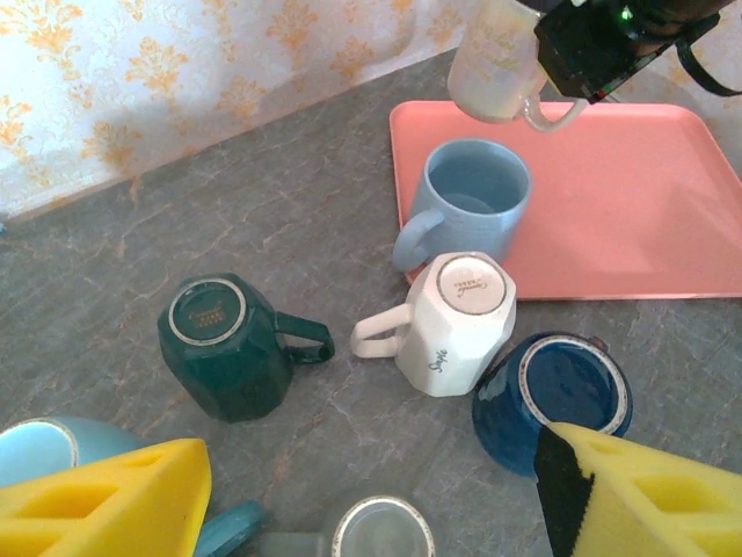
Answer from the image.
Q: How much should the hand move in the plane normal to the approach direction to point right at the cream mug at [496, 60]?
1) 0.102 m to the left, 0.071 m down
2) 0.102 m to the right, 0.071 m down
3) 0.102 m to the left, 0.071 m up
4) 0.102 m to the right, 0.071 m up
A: 4) 0.102 m to the right, 0.071 m up
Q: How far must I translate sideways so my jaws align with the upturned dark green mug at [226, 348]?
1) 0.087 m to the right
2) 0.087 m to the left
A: 2) 0.087 m to the left
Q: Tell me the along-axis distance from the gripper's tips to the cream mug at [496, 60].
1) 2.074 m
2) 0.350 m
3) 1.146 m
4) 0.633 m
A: 2) 0.350 m
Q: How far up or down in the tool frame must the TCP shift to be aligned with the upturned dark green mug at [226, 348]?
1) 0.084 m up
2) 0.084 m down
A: 2) 0.084 m down
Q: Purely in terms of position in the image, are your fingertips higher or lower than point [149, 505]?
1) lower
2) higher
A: 2) higher
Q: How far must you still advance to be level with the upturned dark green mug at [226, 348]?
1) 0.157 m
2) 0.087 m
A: 1) 0.157 m
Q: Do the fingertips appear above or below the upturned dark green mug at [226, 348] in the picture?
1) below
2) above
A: 1) below
